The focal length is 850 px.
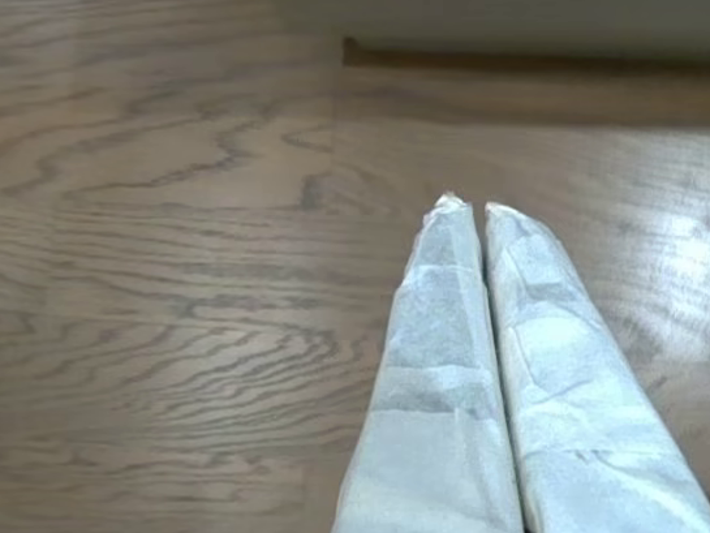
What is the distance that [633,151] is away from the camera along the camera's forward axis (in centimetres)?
86.9

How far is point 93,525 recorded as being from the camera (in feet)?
2.96

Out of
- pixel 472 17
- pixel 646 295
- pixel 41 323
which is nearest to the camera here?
pixel 472 17

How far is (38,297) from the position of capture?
0.94 m

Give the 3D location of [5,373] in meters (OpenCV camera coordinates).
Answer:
(-0.381, 0.117, 0.940)

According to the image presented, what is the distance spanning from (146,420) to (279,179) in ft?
0.96

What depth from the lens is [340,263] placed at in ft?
2.95

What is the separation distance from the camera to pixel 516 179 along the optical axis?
0.88 meters

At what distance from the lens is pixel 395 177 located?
903mm

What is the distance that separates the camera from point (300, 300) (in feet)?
2.96

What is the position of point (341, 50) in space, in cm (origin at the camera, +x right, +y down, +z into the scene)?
(-1.4, -23.6, 92.9)

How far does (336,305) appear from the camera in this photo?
2.936 feet

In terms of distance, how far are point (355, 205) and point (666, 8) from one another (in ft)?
1.20

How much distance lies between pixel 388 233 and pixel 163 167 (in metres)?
0.26

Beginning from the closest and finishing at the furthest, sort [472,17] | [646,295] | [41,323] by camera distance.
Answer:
[472,17] < [646,295] < [41,323]

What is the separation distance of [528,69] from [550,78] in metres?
0.03

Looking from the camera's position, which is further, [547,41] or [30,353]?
[30,353]

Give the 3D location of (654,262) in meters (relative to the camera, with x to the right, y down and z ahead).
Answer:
(0.308, -0.004, 0.852)

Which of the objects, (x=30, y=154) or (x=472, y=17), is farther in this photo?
(x=30, y=154)

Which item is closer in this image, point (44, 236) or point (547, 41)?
point (547, 41)

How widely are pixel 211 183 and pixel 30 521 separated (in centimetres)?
41.1

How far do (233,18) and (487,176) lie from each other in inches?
13.21

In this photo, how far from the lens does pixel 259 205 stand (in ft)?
3.02
